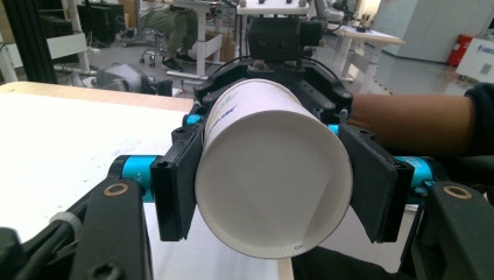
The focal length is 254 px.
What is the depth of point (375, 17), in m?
4.762
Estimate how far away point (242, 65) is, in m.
0.220
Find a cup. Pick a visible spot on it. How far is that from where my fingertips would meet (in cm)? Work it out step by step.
Where the fingertips would meet: pixel (268, 156), depth ≈ 11.4 cm
Cup: pixel (274, 175), depth ≈ 8.8 cm
Ahead = object depth - fingertip depth = 8.8 - 11.4 = -2.6 cm
Right of the fingertips ≈ 0.0 cm
Down from the fingertips ≈ 0.5 cm
Total distance = √(ahead² + right² + down²) = √((-2.6)² + 0.0² + 0.5²) = 2.6 cm
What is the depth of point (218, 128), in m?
0.089
